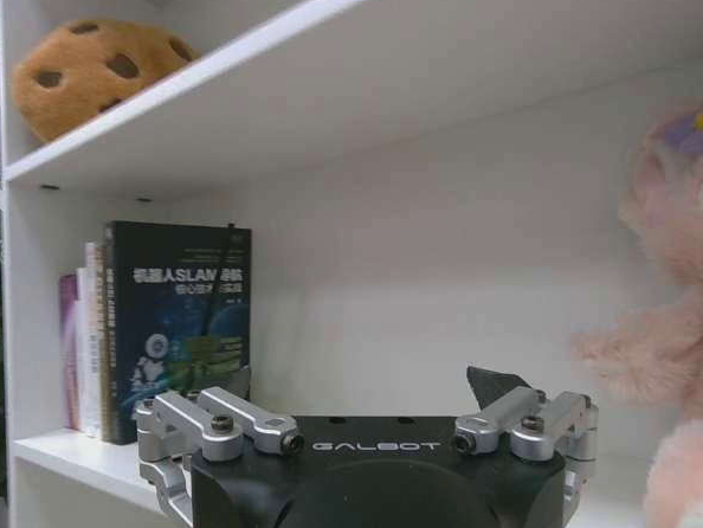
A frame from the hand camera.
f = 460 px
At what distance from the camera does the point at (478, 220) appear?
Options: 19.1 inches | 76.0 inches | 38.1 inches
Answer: 19.1 inches
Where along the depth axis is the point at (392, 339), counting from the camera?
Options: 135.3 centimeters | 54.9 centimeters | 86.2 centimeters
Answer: 54.9 centimeters
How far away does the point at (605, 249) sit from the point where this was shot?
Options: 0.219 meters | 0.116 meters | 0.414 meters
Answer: 0.414 meters
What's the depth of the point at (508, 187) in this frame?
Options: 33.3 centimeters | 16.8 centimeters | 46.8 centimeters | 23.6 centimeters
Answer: 46.8 centimeters
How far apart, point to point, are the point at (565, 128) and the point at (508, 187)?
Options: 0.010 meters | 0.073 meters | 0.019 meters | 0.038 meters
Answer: 0.073 meters
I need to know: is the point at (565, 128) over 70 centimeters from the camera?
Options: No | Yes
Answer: No
